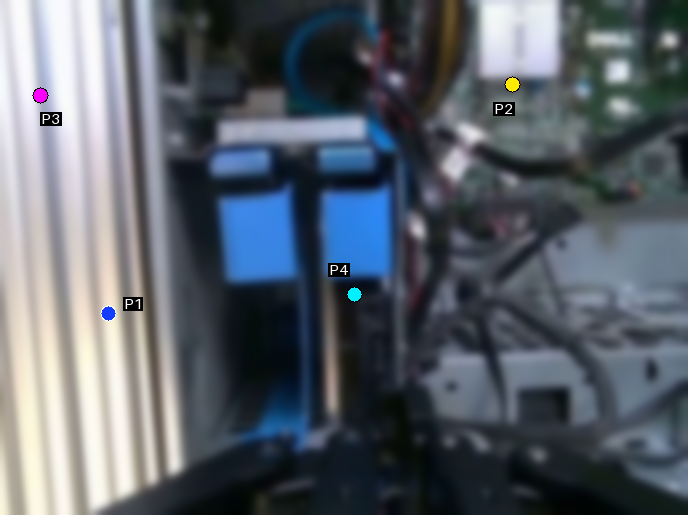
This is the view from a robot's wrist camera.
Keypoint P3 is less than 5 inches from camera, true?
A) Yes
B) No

B)

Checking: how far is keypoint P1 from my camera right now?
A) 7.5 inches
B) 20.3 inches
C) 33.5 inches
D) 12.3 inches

D)

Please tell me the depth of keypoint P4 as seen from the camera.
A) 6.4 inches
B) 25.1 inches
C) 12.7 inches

A)

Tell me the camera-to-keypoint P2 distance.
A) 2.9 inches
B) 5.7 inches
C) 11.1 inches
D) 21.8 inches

C)

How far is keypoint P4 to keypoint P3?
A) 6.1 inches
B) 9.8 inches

B)

